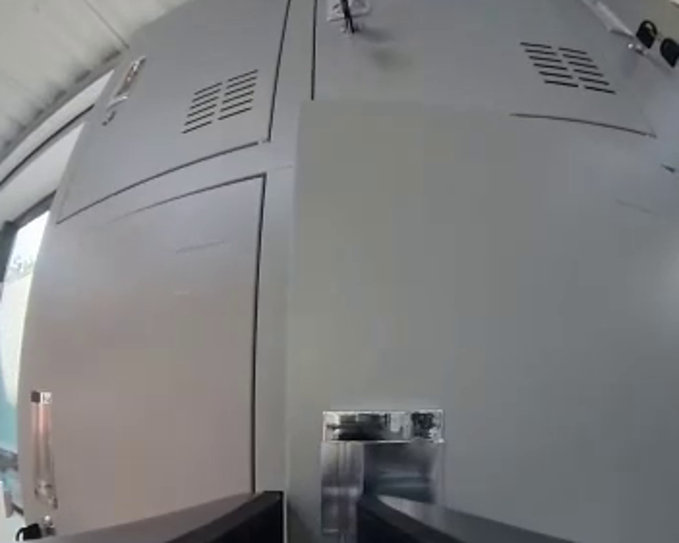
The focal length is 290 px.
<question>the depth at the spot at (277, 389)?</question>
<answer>14.1 cm</answer>
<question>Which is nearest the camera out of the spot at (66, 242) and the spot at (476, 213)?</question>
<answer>the spot at (476, 213)</answer>
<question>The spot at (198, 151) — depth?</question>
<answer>22.4 cm</answer>
